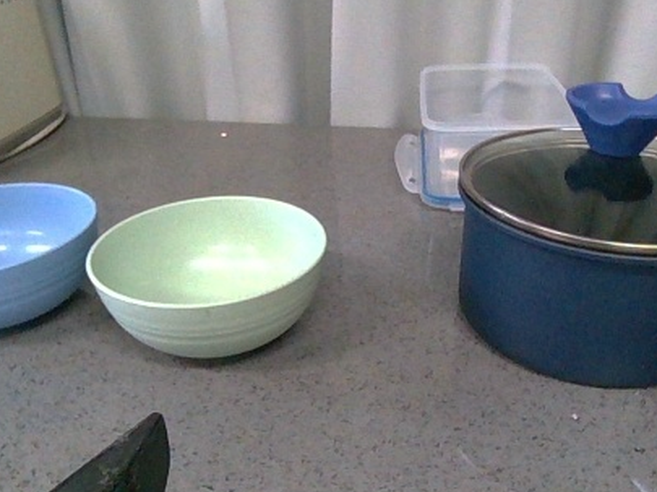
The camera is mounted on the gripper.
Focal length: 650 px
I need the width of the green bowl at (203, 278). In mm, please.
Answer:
120 mm
